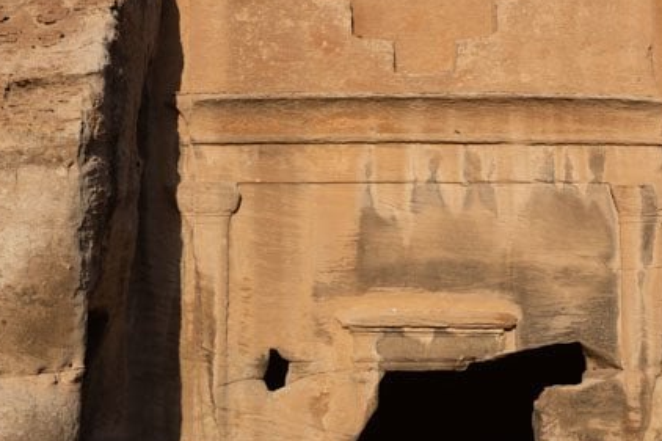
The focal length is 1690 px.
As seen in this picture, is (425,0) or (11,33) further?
(425,0)

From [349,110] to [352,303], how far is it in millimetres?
1316

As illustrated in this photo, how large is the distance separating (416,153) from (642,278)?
1.78m

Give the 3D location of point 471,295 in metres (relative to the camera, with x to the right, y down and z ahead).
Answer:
(0.95, 0.51, 11.42)

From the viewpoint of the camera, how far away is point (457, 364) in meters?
11.4

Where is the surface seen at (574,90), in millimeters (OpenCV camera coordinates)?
(1694, -903, 11705)

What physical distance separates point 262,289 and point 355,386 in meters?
0.90

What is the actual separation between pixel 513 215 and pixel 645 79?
1364 millimetres

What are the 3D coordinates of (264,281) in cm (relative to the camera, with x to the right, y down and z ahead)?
(-45, 41, 1135)

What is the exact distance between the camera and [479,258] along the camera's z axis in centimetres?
1147

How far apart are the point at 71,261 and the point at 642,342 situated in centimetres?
417

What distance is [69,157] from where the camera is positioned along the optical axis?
9553 mm

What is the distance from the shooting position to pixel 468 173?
11.6 meters

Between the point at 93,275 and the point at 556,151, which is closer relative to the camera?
the point at 93,275

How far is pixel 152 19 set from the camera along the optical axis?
11239mm

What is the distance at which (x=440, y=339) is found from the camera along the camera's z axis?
37.1 ft

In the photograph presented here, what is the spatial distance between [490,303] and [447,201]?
757 millimetres

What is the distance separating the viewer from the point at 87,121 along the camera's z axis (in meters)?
9.64

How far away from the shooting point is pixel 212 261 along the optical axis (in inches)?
445

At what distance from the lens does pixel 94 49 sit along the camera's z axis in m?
9.82
